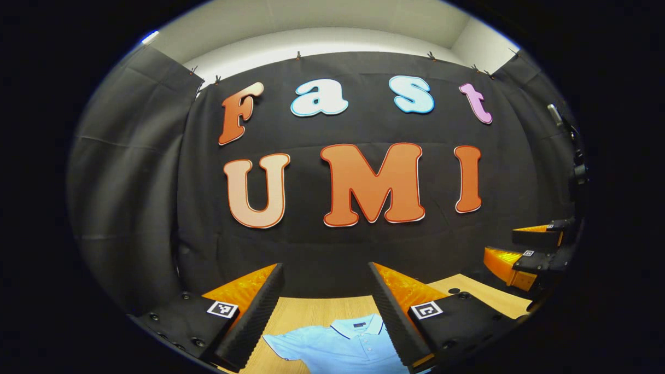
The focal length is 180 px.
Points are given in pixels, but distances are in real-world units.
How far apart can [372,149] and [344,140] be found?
0.353ft

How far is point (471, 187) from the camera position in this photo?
48.9 cm

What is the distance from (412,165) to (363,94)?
15.25 inches

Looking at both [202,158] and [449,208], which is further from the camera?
[202,158]

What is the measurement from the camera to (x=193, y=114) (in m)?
0.659

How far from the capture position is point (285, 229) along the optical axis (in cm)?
60.5

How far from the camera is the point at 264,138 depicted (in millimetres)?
638

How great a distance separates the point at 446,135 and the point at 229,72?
1.254 metres

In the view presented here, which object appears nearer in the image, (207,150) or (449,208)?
(449,208)

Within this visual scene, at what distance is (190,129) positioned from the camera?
2.120ft

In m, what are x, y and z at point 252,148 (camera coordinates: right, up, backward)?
(-0.320, 0.179, -0.640)

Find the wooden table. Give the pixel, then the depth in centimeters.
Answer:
(315, 312), 47.6 centimeters

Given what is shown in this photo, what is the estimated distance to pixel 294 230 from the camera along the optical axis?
605mm

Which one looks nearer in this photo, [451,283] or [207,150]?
[451,283]

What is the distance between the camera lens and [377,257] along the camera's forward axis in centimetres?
59.5

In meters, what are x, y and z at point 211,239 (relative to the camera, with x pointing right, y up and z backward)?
(-0.546, -0.265, -0.619)

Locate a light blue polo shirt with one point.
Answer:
(340, 345)

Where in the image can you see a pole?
(556, 116)

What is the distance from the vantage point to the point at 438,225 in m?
0.542

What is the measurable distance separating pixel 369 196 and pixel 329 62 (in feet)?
2.447
